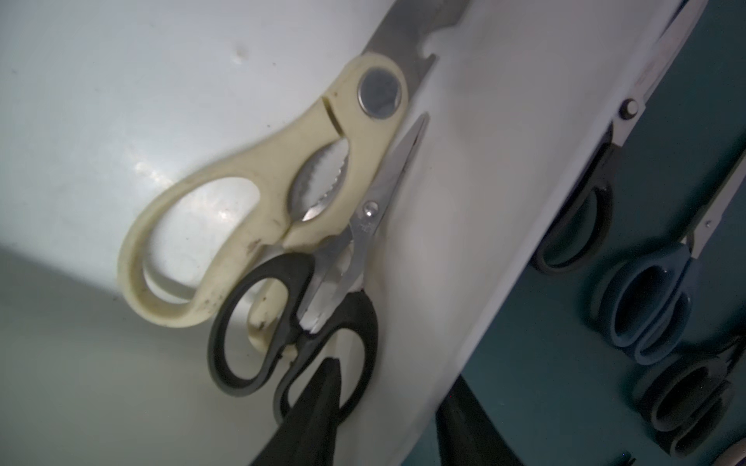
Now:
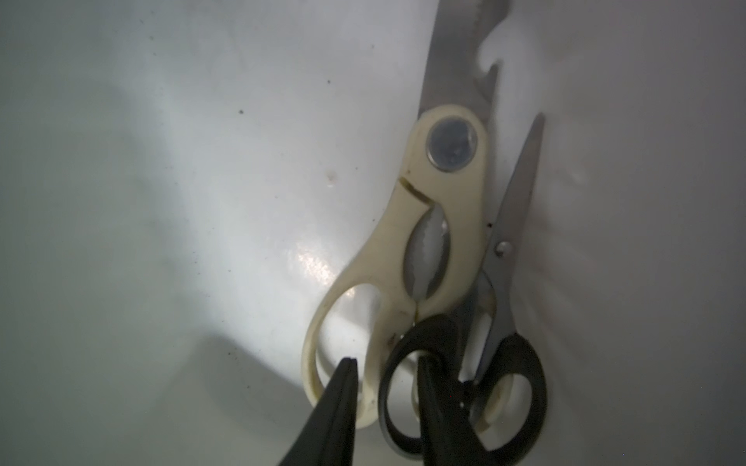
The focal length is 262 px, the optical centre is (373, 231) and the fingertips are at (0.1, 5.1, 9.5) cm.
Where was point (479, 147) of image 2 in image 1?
[398, 110]
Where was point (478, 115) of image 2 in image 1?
[408, 85]
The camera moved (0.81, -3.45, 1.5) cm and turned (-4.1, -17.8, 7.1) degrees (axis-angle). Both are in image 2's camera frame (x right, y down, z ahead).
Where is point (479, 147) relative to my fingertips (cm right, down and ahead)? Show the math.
In image 1: (398, 110)
Lens distortion: small
Without the rotation = (398, 110) rotated by (4.1, 17.8, -7.1) degrees = (469, 68)
Parallax in y = 68 - 147 = -79 px
Pixels from centre = 68 - 231 = -163 px
Depth = (focal length * move down - pixels from centre * move ahead) / parallax = (262 * (-3.45) - (-163) * 1.5) / (-79) = (-903.9 - (-244.5)) / (-79) = -659.4 / (-79) = 8.3 cm
Right of the camera ≈ 3.4 cm
Down from the camera ≈ -2.5 cm
From the fingertips = (right, down, depth) - fingertips = (3.4, -2.5, 8.3) - (0.1, 5.1, 9.5) = (3.3, -7.6, -1.2) cm
Between the fingers? no
